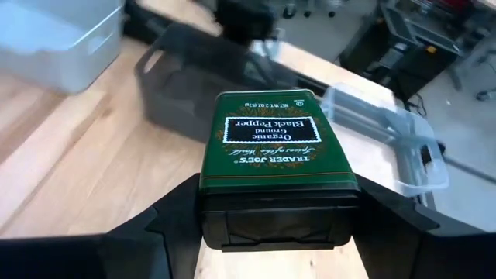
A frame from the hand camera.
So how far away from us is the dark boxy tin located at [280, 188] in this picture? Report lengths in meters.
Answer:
0.084
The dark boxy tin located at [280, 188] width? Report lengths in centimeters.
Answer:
5.3
